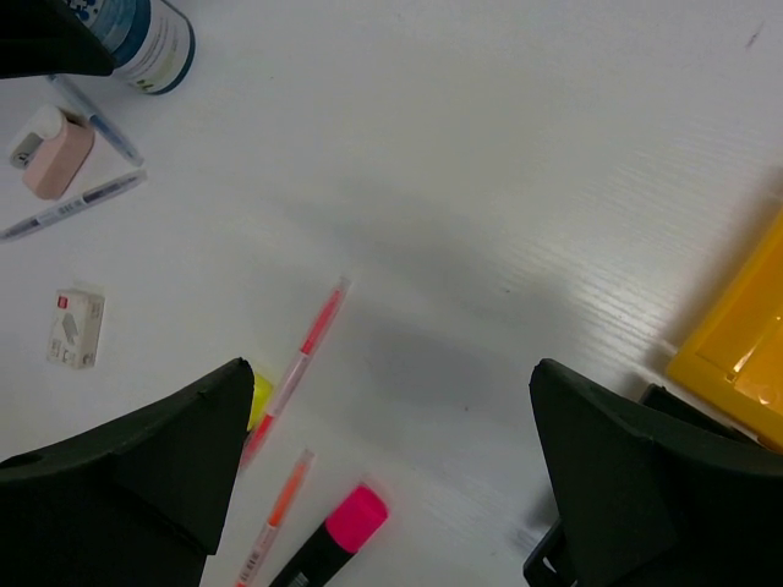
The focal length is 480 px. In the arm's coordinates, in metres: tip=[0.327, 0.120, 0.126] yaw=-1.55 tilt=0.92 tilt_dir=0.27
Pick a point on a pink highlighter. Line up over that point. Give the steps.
Pink highlighter: pixel (340, 537)
Going straight down, the gripper lands at: (465, 342)
Gap right in the image ≈ -0.074 m
Gap up in the image ≈ -0.118 m
Image right, in the arm's axes = (cos(yaw), sin(yaw)) = (cos(-1.55), sin(-1.55)) = (0.021, -1.000)
Image up, in the arm's axes = (-sin(yaw), cos(yaw)) = (1.000, 0.021)
Move = gap right · image right + gap up · image up = -0.074 · (0.021, -1.000) + (-0.118) · (1.000, 0.021) = (-0.120, 0.072) m
New position = tip + move = (0.327, 0.120) + (-0.120, 0.072) = (0.207, 0.192) m
Length of the move = √((-0.120)² + 0.072²) = 0.140 m
Lined up to begin with (within 0.02 m)? 0.140 ≥ 0.02, so no
